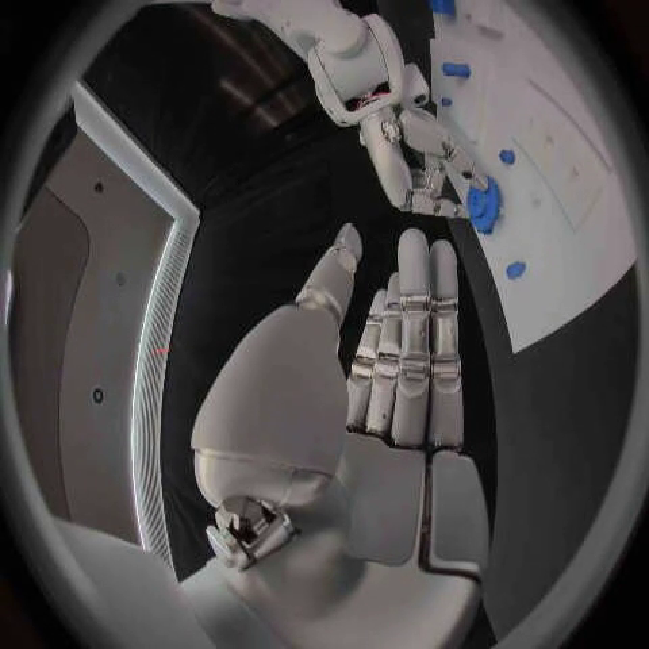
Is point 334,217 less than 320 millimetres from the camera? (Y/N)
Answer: N.
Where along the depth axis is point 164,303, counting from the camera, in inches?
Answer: 40.8 inches.
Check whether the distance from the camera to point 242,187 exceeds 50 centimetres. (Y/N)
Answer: Y.
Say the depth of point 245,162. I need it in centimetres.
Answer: 107.8 centimetres.
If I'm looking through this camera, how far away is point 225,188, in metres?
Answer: 1.200 metres.
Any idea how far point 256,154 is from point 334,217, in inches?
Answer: 33.8 inches.
